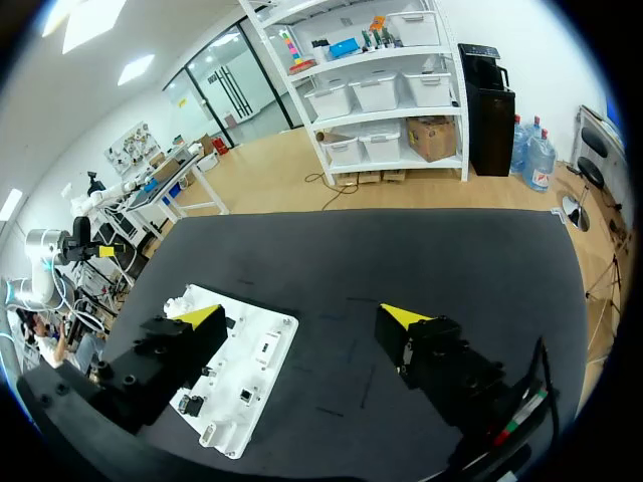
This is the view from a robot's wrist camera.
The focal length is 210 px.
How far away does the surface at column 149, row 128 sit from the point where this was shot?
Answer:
8.4 feet
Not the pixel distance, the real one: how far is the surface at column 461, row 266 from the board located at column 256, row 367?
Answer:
1.1 feet
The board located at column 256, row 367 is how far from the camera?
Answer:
0.8 feet
